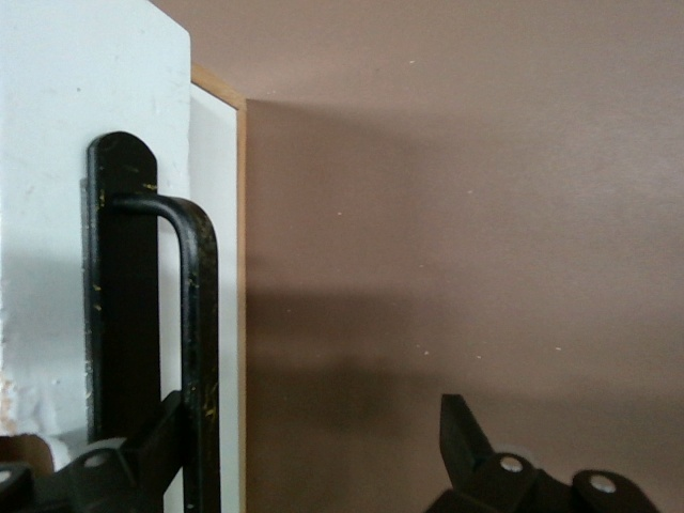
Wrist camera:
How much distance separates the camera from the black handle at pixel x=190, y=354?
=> 132 mm.
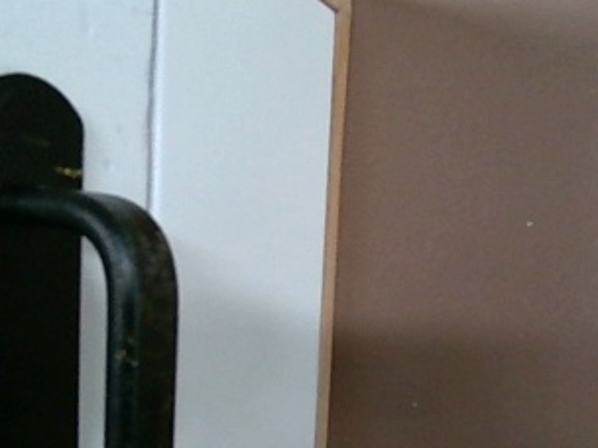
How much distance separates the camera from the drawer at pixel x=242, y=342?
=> 232 mm.
